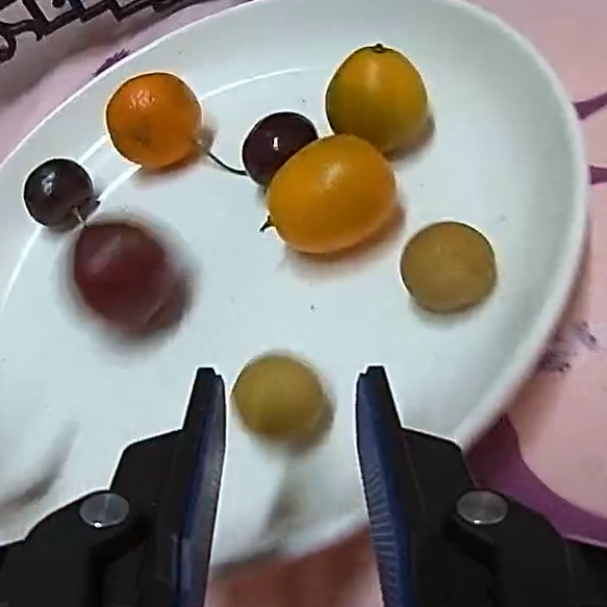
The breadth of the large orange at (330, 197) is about 4 cm.
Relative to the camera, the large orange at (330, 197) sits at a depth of 19 cm.
